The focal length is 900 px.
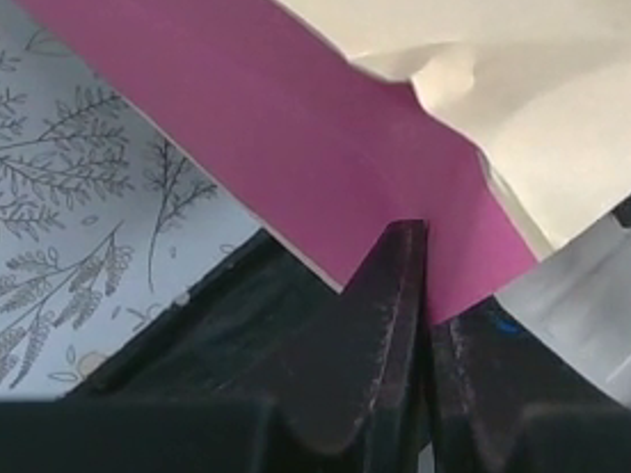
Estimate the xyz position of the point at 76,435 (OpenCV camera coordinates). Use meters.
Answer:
(-0.009, 0.007, 0.036)

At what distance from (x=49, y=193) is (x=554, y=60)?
265mm

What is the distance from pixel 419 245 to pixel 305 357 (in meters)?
0.038

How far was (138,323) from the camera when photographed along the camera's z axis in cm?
35.9

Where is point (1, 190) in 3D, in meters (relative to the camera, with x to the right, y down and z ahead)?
(-0.110, -0.017, 0.331)

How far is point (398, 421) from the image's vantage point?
81 millimetres

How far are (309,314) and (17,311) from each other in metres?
0.115

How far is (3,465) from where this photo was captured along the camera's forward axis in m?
0.035

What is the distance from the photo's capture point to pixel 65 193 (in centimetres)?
34.0

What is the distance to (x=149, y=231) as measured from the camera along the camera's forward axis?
35.5 cm

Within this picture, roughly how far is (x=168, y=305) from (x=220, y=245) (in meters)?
0.030

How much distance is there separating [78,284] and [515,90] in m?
0.270

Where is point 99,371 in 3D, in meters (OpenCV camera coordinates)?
(-0.080, 0.050, 0.357)

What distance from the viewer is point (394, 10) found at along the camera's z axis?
114mm

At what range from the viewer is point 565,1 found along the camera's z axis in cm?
10.8

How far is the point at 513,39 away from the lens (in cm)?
10.7

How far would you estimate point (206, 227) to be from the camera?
0.363 meters

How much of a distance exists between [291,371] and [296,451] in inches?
1.78

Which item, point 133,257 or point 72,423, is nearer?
point 72,423
